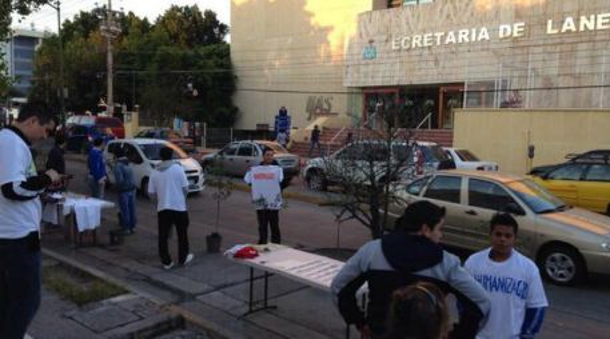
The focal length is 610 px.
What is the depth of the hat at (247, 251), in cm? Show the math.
Edge pixels: (233, 255), (258, 254)
True span ≈ 26.2 cm
Span in the image = √((258 - 233)² + (255 - 254)²) = 25 px
Distance = focal length × true span / span in the image = 610 × 26.2 / 25 = 639.3 cm
